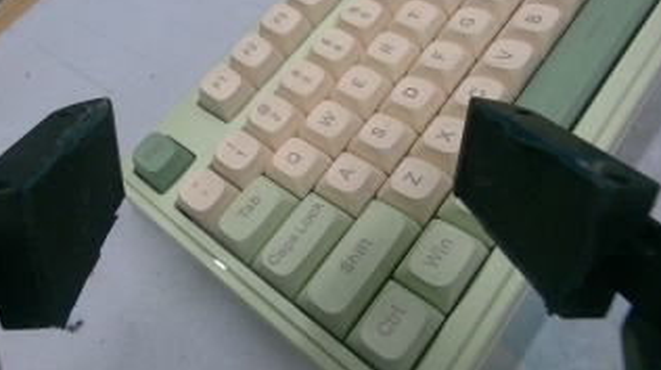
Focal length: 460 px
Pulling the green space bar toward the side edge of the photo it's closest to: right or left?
right
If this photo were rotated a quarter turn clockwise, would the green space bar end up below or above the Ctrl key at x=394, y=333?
below
